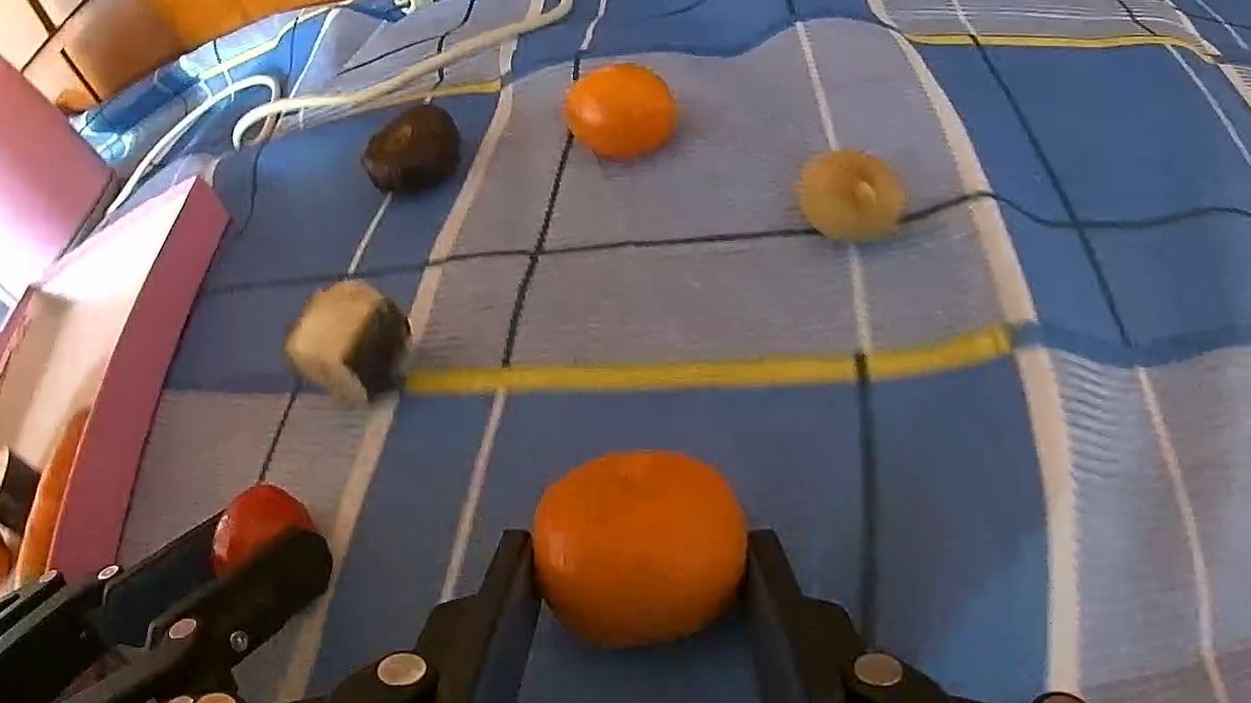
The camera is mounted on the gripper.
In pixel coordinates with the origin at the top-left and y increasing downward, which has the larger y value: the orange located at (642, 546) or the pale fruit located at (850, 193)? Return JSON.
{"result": "the orange"}

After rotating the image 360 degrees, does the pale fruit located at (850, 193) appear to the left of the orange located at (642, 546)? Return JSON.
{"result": "no"}

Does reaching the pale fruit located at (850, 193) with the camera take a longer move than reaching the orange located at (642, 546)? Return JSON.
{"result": "yes"}

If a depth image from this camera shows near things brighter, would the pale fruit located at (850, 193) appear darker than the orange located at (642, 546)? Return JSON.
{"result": "yes"}

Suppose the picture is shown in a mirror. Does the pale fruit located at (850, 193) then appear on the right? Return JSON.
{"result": "no"}

